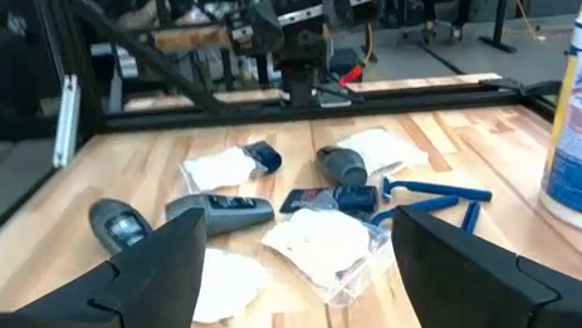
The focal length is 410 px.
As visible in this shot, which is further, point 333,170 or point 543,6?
point 543,6

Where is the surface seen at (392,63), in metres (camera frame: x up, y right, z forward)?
(0.981, 0.989, 4.036)

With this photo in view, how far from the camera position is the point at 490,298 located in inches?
2.80

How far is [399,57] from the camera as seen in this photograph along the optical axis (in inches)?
167.88

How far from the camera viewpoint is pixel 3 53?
2.382ft

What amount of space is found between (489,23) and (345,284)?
16.521 ft

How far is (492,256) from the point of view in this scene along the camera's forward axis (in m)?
0.08

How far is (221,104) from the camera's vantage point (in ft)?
2.27

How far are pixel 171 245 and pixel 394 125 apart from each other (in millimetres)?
606

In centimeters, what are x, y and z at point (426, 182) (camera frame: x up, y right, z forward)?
(-2.1, 15.1, 46.5)

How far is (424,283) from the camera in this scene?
93 millimetres

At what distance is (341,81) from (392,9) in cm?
418.9

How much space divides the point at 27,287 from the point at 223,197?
0.658 ft

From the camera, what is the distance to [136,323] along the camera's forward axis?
0.202ft

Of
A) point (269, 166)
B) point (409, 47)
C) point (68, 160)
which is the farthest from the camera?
point (409, 47)

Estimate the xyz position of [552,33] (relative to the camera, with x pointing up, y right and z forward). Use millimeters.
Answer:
(1430, 2856, 4576)

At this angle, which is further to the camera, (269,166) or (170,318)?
(269,166)

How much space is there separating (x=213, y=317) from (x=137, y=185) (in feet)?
0.87

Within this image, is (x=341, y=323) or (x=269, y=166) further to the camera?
(x=269, y=166)

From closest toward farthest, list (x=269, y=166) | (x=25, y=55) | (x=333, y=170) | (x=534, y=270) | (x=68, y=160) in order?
1. (x=534, y=270)
2. (x=333, y=170)
3. (x=269, y=166)
4. (x=68, y=160)
5. (x=25, y=55)

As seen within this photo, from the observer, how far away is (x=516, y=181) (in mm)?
481

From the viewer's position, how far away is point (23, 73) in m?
0.75

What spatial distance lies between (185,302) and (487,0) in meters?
5.21
